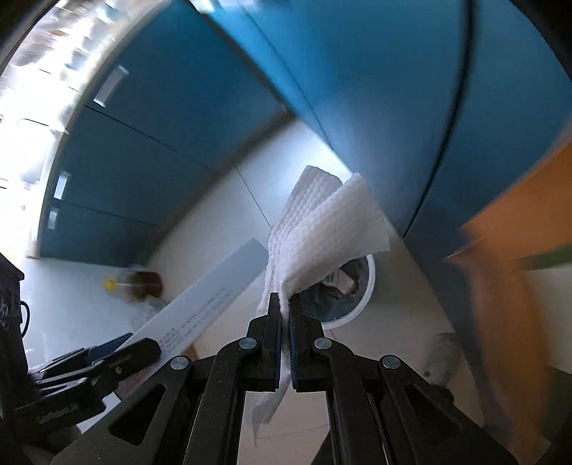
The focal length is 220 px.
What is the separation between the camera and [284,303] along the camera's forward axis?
11.5 cm

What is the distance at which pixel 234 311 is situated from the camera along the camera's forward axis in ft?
2.821

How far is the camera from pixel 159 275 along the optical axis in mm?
1116

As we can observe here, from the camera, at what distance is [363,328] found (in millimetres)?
631

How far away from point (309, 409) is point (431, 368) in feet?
1.535

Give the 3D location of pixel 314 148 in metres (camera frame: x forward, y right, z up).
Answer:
(0.786, 0.115, 0.357)

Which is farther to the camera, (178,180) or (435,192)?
(178,180)

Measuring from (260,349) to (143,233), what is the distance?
1176 millimetres

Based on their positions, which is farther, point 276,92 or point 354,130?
point 276,92

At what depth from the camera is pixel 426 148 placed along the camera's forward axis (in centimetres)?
14.9

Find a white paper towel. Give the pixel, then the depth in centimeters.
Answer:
(329, 222), 12.1 centimeters

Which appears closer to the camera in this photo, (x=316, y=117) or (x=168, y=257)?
(x=316, y=117)

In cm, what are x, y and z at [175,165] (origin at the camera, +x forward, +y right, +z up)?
(78.1, -44.1, 31.2)

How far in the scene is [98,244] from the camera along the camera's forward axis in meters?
0.824

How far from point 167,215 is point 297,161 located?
0.689 m

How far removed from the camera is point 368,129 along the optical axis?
0.250 meters

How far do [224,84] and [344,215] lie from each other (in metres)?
0.734

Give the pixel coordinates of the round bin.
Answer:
(370,279)

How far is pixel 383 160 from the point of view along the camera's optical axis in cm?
28.8
